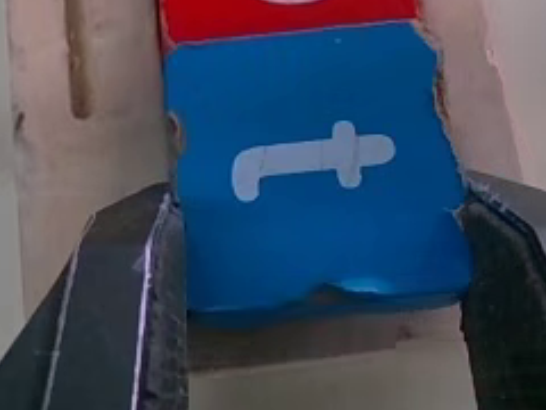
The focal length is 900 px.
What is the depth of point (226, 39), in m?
0.103
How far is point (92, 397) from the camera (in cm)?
6.4
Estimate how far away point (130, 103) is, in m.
0.111
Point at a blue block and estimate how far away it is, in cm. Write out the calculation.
Location: (333, 222)
Edges: (303, 32), (332, 308)
Size in pixels = √((332 - 303)² + (308 - 32)²) = 278 px
Physical size ≈ 3.1 cm
Depth = focal length · physical size / size in pixels = 900 · 3.1 / 278 = 10.0 cm
